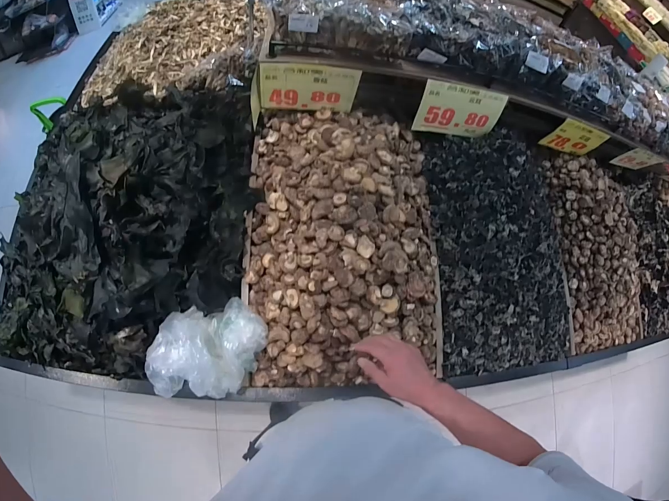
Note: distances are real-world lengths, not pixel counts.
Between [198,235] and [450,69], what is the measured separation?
65.1 centimetres

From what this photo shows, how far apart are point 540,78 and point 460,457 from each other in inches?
32.06

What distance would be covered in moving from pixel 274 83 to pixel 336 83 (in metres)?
0.134

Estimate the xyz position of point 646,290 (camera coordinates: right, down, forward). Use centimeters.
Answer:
(110.5, 12.5, 83.2)

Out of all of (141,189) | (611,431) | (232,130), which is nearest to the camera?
(141,189)

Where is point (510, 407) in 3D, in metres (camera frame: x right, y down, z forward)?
(0.938, 0.840, 1.520)

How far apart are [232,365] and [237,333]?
5.8 cm

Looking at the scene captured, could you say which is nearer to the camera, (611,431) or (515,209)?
(515,209)

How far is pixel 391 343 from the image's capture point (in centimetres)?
52.9

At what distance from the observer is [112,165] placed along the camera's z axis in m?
0.497

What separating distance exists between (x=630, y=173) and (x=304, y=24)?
1383 millimetres

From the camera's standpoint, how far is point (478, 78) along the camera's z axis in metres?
0.660

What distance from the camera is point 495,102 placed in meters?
0.698

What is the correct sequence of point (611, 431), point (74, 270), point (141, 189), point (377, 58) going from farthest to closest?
point (611, 431) → point (377, 58) → point (141, 189) → point (74, 270)

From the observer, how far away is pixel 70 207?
1.606ft

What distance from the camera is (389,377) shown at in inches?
20.04

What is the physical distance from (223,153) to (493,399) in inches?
64.83

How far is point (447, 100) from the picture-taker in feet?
2.318

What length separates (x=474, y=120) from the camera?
0.755 meters

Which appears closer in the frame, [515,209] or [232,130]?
[515,209]

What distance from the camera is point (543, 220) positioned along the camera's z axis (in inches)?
26.40

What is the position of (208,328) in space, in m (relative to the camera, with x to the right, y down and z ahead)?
(-0.249, 0.151, 0.629)

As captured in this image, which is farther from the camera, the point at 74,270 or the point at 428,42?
the point at 428,42
